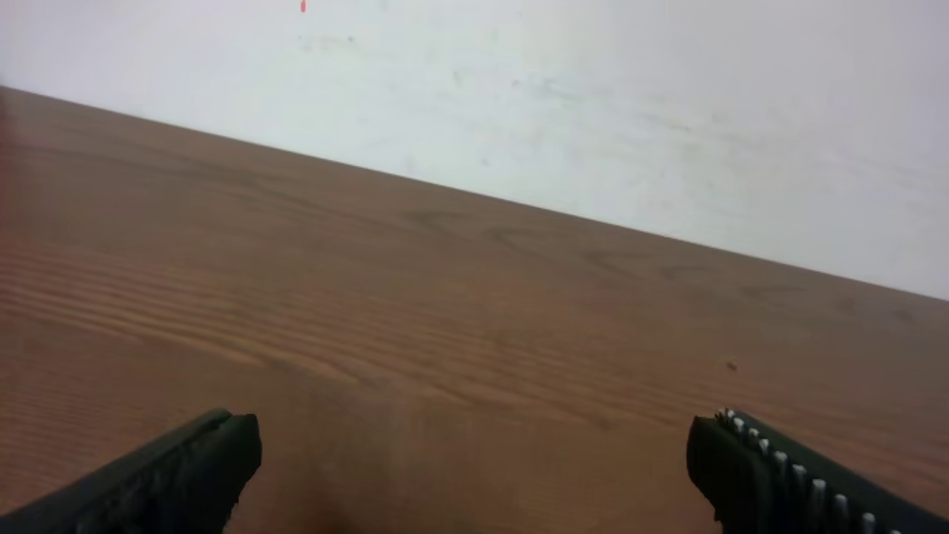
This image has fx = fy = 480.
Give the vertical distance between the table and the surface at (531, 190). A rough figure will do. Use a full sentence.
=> Relative to the table, the height of the surface at (531, 190) is 0.02m.
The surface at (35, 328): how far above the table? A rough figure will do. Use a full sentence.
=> The surface at (35, 328) is 0.00m above the table.
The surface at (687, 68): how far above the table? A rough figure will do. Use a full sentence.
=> Relative to the table, the height of the surface at (687, 68) is 0.20m.
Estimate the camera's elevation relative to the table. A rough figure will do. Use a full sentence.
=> The lens's height over the table is 0.24m.
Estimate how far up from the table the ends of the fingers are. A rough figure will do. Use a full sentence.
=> The fingertips are 0.16m off the table.
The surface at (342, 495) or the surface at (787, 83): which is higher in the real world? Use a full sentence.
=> The one that's higher is the surface at (787, 83).
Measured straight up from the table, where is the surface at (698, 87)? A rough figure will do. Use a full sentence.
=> Relative to the table, the height of the surface at (698, 87) is 0.19m.
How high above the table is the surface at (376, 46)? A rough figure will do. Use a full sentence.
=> Measured up from the table, the surface at (376, 46) is at 0.14m.
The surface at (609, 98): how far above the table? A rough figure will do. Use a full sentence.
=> Relative to the table, the height of the surface at (609, 98) is 0.15m.
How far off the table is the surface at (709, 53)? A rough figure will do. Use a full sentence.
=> Measured up from the table, the surface at (709, 53) is at 0.22m.
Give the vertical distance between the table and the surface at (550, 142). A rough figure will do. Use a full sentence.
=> Relative to the table, the height of the surface at (550, 142) is 0.08m.
